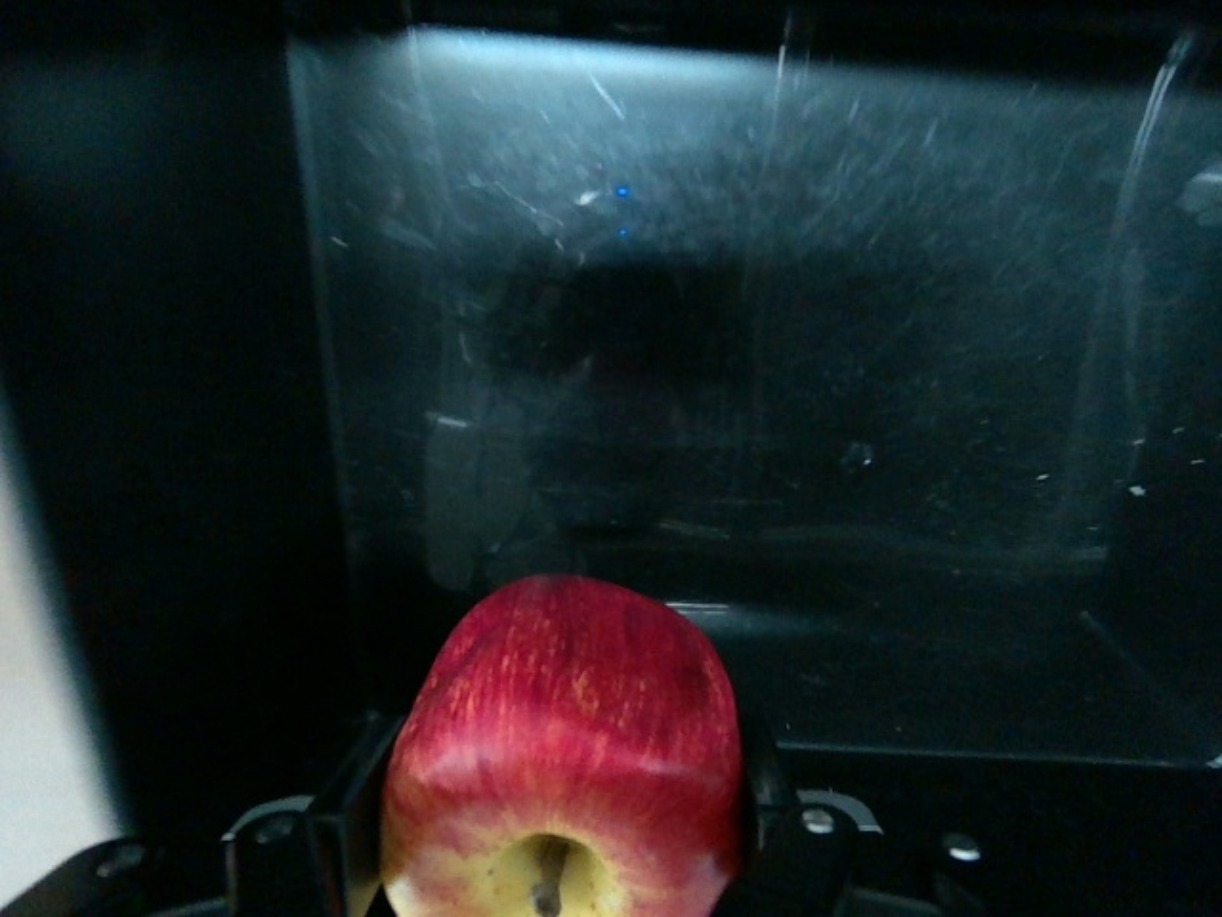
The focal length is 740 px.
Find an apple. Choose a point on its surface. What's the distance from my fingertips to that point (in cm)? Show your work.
Where the fingertips would meet: at (570, 746), depth ≈ 16.4 cm
Apple: at (566, 772), depth ≈ 11.5 cm
Forward = object depth − fingertip depth = 11.5 − 16.4 = -4.9 cm
Right of the fingertips ≈ 0.2 cm
Down from the fingertips ≈ -1.5 cm
Straight-line distance = √(forward² + right² + down²) = √((-4.9)² + 0.2² + (-1.5)²) = 5.1 cm
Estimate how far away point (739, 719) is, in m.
0.15
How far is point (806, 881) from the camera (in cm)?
9.4
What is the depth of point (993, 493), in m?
0.21
